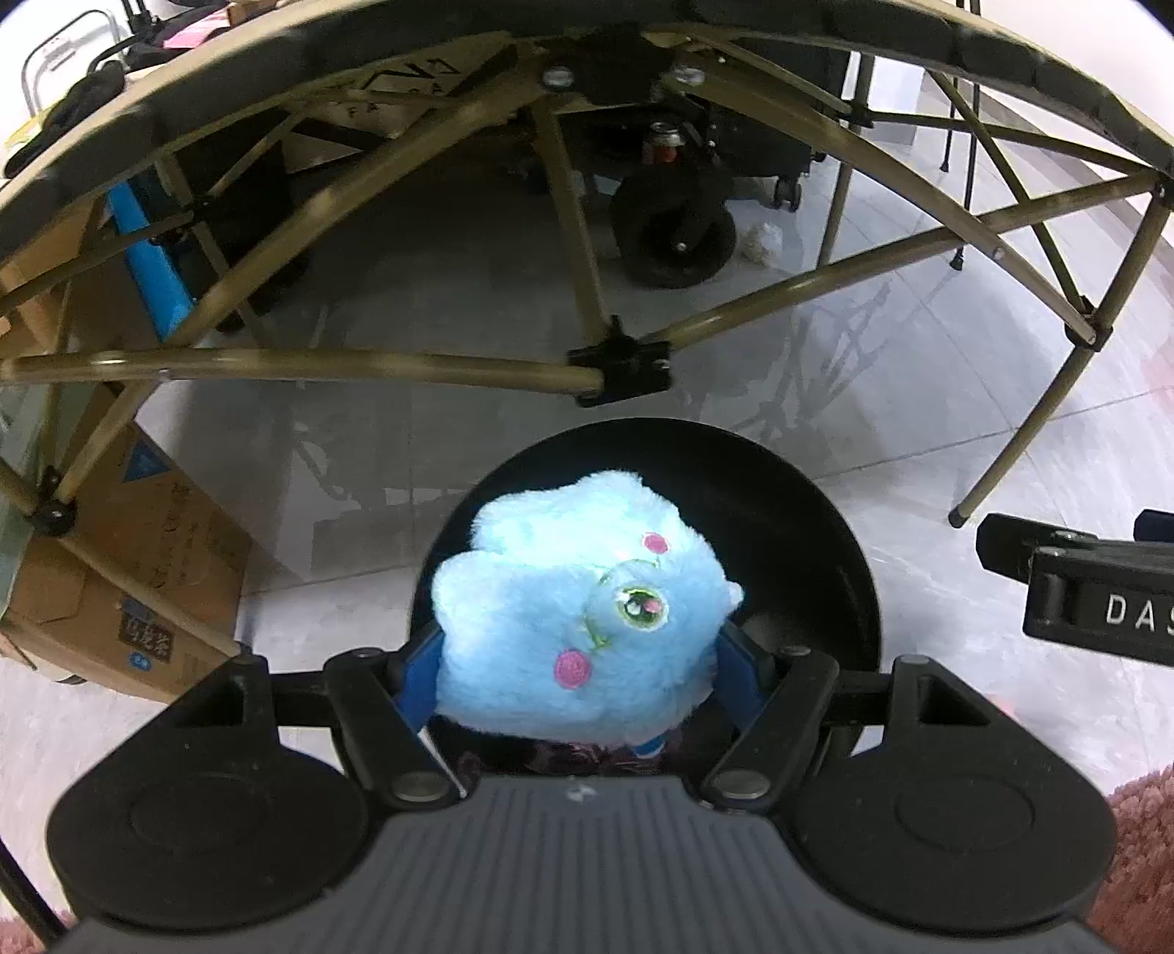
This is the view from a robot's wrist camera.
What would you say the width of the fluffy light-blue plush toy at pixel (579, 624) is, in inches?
~3.0 in
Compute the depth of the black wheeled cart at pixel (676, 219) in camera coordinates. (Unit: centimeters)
~66.3 cm
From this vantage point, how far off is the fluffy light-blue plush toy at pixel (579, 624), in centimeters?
~12.6 cm
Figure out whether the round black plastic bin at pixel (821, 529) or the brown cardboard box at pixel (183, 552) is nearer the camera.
The round black plastic bin
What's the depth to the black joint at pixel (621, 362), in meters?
~0.248 m
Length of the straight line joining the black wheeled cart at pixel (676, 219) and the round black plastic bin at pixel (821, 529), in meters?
~0.555 m
